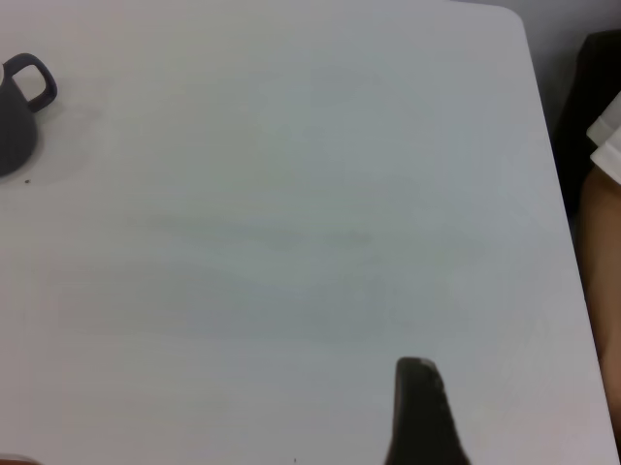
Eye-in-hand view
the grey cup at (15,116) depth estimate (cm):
51.8
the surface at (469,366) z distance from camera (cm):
48.5
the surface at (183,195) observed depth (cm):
55.3
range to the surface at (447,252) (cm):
53.9
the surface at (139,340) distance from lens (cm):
47.8
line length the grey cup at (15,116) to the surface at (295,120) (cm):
25.9
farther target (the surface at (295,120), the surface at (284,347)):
surface at (295,120)
